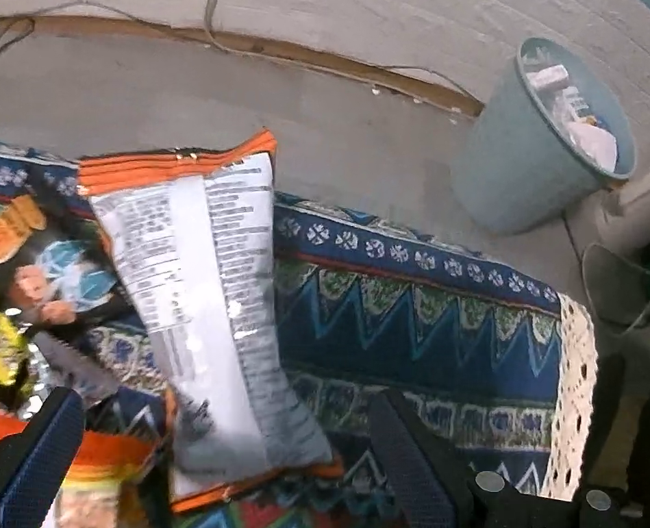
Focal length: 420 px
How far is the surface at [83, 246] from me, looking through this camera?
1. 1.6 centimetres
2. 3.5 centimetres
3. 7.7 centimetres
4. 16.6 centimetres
4

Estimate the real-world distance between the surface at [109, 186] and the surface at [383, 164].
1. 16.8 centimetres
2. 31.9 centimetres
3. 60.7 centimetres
3

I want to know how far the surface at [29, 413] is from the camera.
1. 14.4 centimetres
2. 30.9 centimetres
1

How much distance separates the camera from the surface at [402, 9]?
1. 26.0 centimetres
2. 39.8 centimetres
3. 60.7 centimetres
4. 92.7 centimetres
3

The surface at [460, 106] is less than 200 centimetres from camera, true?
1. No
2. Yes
2

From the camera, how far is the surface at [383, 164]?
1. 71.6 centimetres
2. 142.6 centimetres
1

